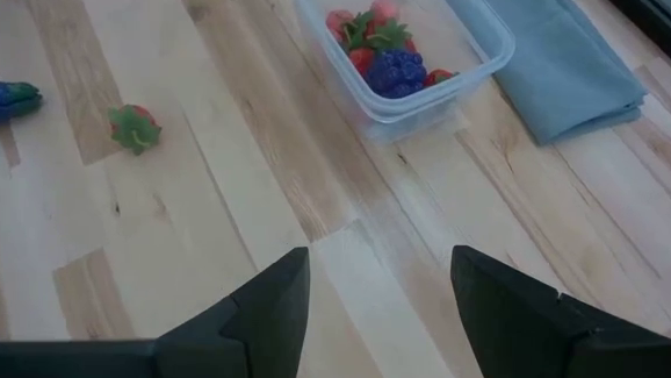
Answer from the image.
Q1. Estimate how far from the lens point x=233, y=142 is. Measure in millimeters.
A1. Around 324 millimeters.

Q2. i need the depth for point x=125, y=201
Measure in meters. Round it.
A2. Around 0.30 meters.

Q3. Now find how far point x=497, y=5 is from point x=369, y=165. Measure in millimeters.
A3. Around 222 millimeters.

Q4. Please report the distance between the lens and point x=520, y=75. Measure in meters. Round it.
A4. Around 0.34 meters.

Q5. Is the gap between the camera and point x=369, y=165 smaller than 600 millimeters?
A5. Yep.

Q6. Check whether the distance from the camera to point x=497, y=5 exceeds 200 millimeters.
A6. Yep.

